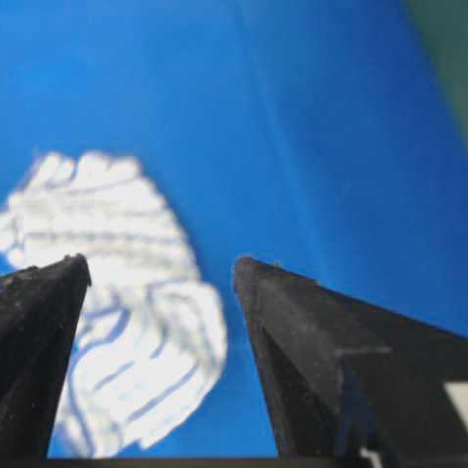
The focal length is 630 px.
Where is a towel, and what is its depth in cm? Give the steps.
Pixel: (117, 219)
Edges: (56, 153), (167, 435)
Size in pixels = √((167 - 56)² + (435 - 153)²) = 303 px
Physical size ≈ 21.1 cm
Distance = focal length × physical size / size in pixels = 630 × 21.1 / 303 = 43.9 cm
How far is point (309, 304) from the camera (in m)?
0.106
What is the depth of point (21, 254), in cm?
42.9
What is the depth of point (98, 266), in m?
0.429
